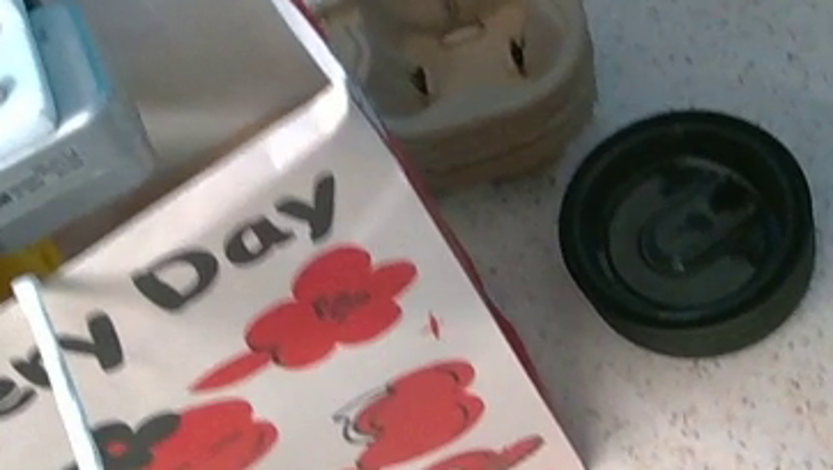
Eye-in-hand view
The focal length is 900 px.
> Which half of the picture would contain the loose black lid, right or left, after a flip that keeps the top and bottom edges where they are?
left
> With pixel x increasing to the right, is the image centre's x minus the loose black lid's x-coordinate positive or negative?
negative
